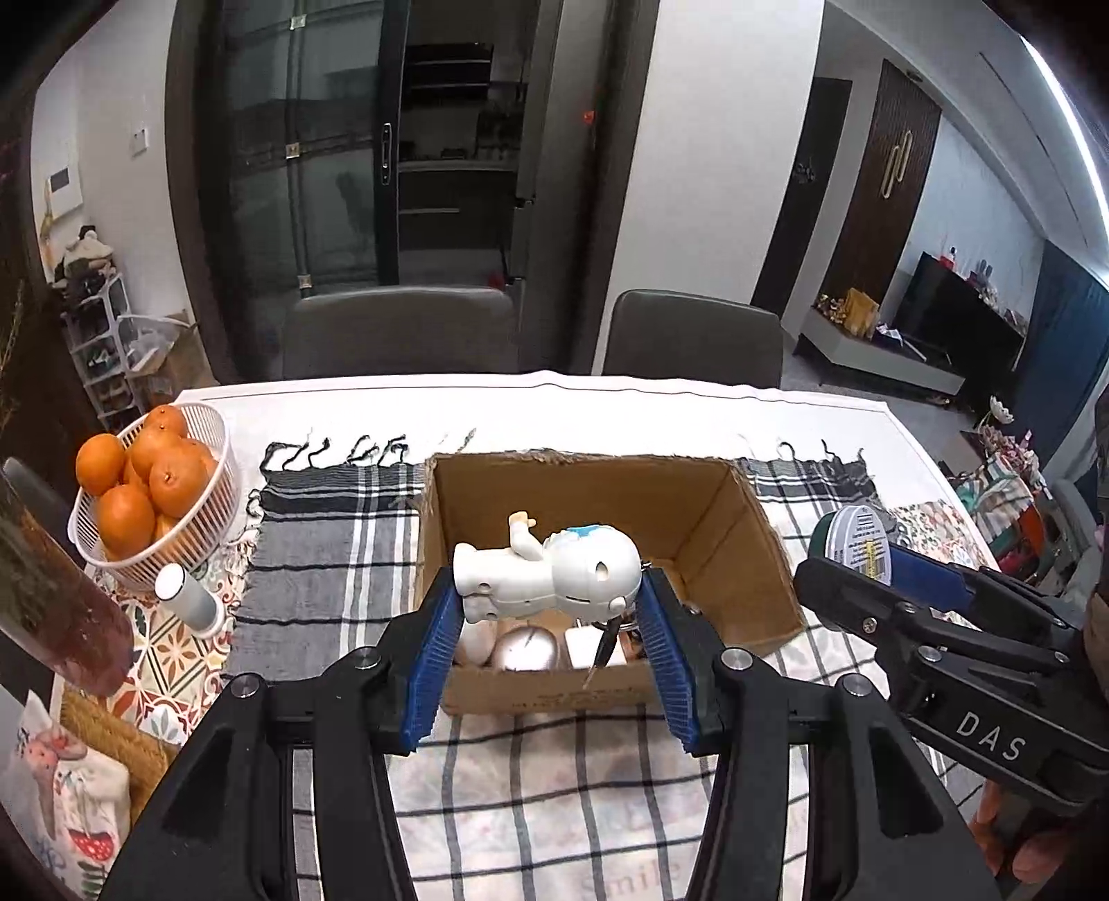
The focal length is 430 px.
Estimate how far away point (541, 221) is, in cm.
138.7
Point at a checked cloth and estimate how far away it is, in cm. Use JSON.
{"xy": [537, 805], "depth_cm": 25.3}
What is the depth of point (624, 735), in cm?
30.0
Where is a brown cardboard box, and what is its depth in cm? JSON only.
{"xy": [694, 518], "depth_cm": 36.4}
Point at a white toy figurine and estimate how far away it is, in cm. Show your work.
Pixel: (583, 570)
Opposite edges: (453, 567), (640, 566)
Apparent size = sqrt((640 - 453)^2 + (567 - 566)^2) = 187 px
Real size ≈ 4.8 cm
Distance from the camera = focal length * real size / apparent size = 430 * 4.8 / 187 = 11.0 cm
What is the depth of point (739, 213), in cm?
118.5
